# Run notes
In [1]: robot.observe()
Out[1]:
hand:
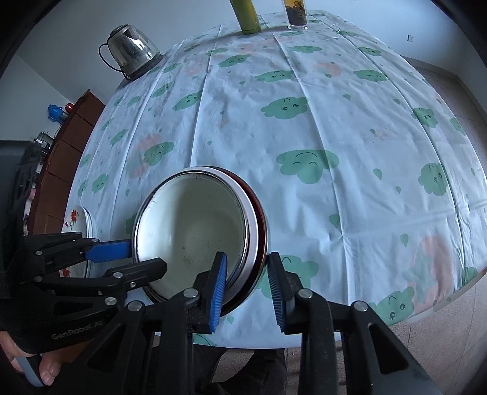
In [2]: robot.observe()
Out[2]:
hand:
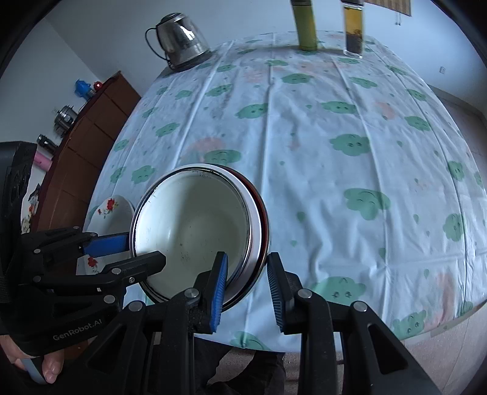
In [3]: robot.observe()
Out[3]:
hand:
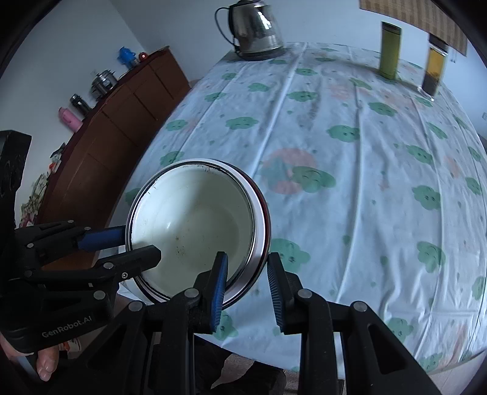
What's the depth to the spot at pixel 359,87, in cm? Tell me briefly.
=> That's 32.0 centimeters.
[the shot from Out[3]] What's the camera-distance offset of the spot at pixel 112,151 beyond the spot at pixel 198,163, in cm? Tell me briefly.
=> by 133.1 centimeters
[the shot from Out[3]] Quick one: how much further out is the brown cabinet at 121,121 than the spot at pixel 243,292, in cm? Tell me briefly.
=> The gap is 133.4 centimeters.
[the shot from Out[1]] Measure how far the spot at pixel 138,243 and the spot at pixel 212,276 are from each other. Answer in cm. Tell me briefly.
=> The distance is about 9.5 centimeters.
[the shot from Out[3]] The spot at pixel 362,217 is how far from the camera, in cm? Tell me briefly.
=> I'd say 22.2 centimeters.
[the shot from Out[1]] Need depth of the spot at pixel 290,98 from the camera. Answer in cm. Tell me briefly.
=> Somewhere near 23.1 centimeters.
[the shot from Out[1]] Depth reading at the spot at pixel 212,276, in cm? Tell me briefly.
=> Maybe 9.3 centimeters.
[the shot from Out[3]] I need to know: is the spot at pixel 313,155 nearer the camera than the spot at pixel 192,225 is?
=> no
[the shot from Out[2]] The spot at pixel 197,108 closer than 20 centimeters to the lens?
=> no
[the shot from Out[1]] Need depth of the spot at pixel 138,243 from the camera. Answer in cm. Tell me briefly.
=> Approximately 14.6 centimeters.
